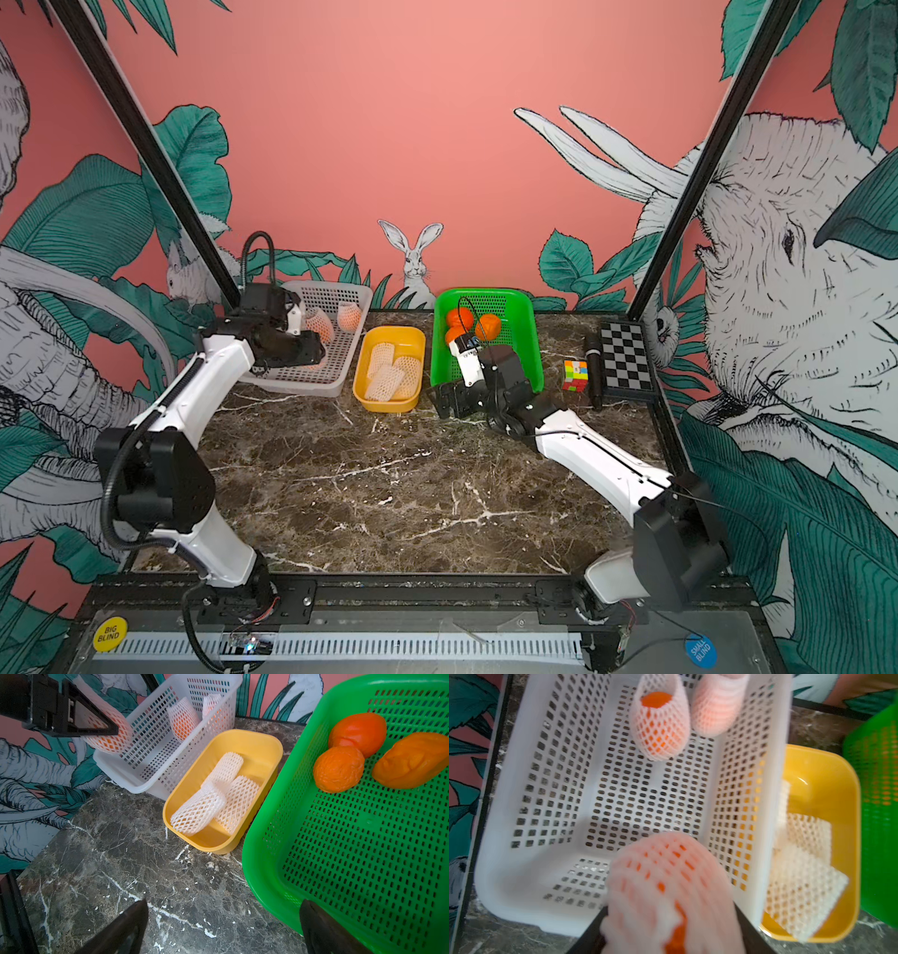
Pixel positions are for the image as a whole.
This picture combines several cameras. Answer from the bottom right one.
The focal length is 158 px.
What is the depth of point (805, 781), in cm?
28.5
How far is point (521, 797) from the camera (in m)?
0.15
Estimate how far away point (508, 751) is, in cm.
13.9
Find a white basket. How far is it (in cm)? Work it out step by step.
Position in the image: (522, 867)
Endpoints: (491, 805), (771, 805)
Span in the image = 771 - 491 = 280 px
Real span ≈ 26.4 cm
Depth = focal length · real span / span in the image = 158 · 26.4 / 280 = 14.9 cm
